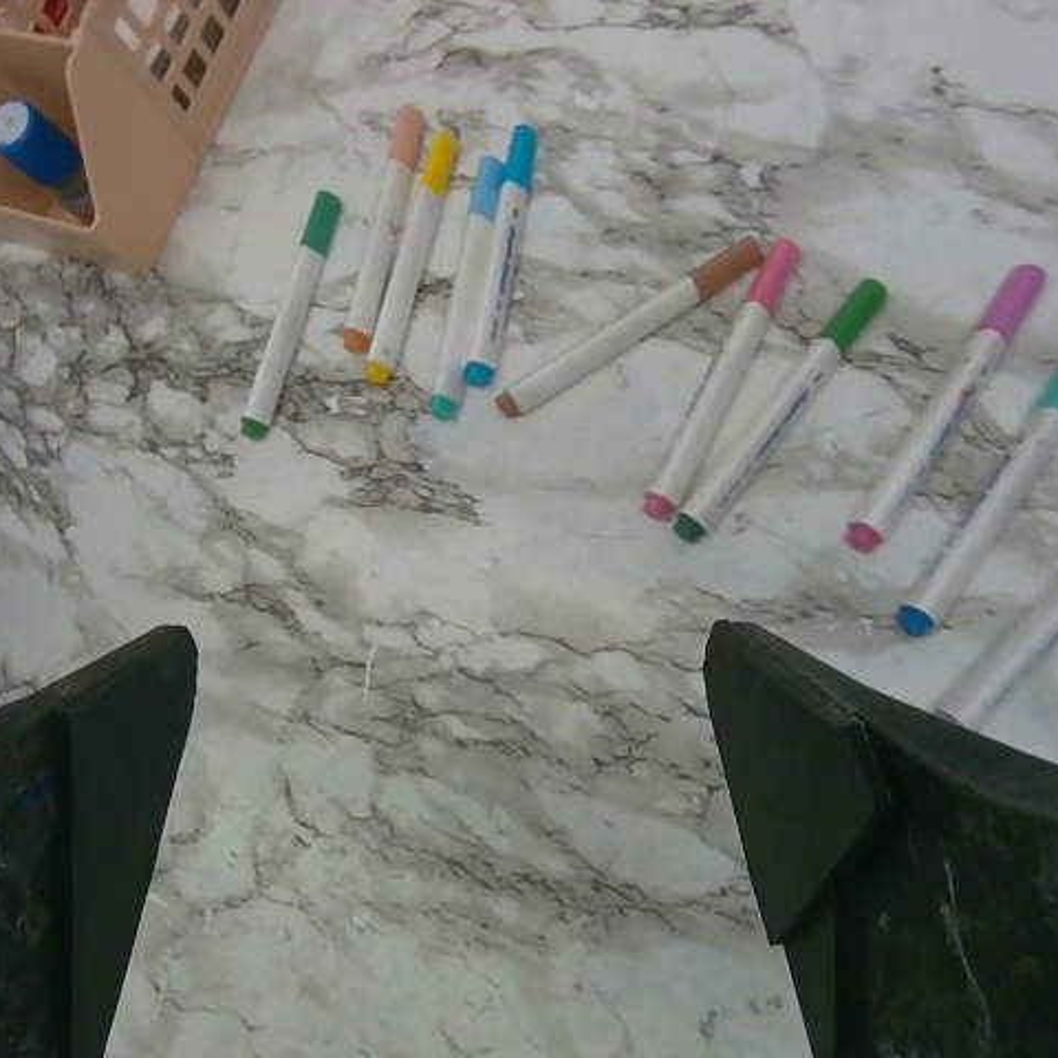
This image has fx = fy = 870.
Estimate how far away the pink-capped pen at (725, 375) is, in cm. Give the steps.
Physical span ~ 12.2 cm
Edge pixels: (655, 516), (793, 242)
Apparent span = sqrt((793 - 655)**2 + (516 - 242)**2) = 307 px
Distance = focal length * physical span / apparent span = 870 * 12.2 / 307 = 34.6 cm
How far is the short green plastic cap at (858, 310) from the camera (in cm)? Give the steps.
Physical span ~ 2.8 cm
Edge pixels: (834, 340), (880, 284)
Apparent span = sqrt((880 - 834)**2 + (340 - 284)**2) = 72 px
Distance = focal length * physical span / apparent span = 870 * 2.8 / 72 = 33.8 cm
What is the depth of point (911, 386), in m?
0.33
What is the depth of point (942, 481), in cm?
31.6
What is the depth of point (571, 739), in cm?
32.9
